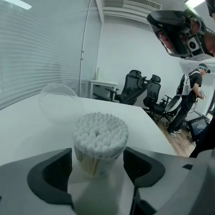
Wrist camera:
Input: I need to know which of point (127,105) and point (36,104) is farther from the camera. Return JSON.
Output: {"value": "point (127,105)"}
Input: I need to know which of point (103,53) and point (80,99) is farther from the camera. Return JSON.
Output: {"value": "point (103,53)"}
Input: I need to know which of point (116,114) and point (84,155) is farther from the camera. Return JSON.
Output: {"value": "point (116,114)"}
Input: Determine the distance from point (59,56) to point (127,105). In inches, please. Return JSON.
Output: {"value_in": 25.8}
